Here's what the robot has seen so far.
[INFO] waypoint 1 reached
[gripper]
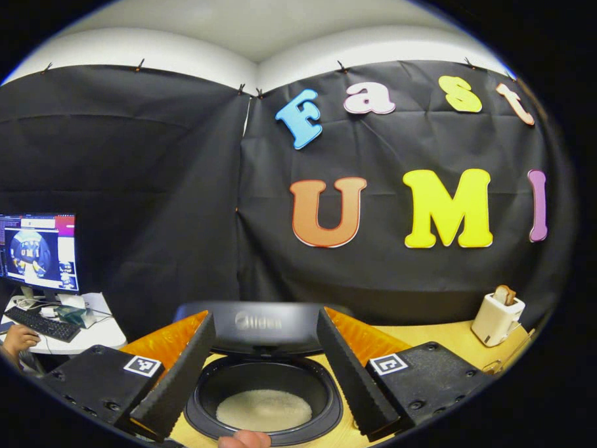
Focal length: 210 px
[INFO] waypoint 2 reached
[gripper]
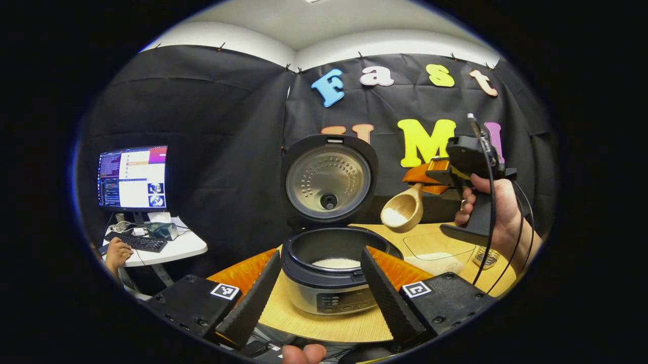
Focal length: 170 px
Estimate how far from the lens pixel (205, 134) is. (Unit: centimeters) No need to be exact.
65 cm
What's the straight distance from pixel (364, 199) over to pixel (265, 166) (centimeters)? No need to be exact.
74 cm
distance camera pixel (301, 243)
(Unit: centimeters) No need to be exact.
32 cm
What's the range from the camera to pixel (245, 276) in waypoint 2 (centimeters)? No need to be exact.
8 cm
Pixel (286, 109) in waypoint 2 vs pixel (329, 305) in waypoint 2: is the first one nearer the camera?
No
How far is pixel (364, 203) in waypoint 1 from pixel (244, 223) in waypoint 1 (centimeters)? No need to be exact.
52 cm
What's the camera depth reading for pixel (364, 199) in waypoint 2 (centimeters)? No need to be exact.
38 cm
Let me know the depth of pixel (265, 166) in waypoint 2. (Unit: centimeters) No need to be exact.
93 cm
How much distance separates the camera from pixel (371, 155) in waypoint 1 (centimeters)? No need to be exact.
70 cm
